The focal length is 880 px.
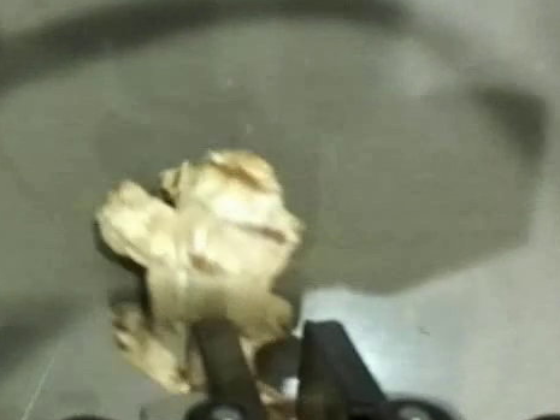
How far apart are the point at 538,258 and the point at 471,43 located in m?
0.047

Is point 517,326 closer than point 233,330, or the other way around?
point 233,330

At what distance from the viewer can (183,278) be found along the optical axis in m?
0.179

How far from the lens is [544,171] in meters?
0.198

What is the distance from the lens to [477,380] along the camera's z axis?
0.204 m

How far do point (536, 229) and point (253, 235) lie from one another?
61 millimetres

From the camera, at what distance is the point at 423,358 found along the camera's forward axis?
0.663 ft

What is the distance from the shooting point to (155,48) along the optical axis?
7.28 inches

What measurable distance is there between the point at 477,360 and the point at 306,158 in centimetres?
5.9

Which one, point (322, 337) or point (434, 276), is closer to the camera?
point (322, 337)

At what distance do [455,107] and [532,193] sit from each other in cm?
2.5

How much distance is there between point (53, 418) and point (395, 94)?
0.103 meters

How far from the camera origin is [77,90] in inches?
7.26

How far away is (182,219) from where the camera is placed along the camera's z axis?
0.589ft

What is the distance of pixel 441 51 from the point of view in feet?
0.627

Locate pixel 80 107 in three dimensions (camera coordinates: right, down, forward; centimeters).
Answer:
(-4.2, -2.2, 18.5)

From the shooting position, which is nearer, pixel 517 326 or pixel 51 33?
pixel 51 33

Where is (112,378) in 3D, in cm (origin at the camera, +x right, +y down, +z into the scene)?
(-3.8, 3.8, 19.6)

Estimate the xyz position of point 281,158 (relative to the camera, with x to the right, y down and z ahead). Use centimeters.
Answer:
(0.0, -1.1, 19.1)

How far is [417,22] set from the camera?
190 mm

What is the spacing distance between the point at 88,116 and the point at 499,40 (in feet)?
0.275
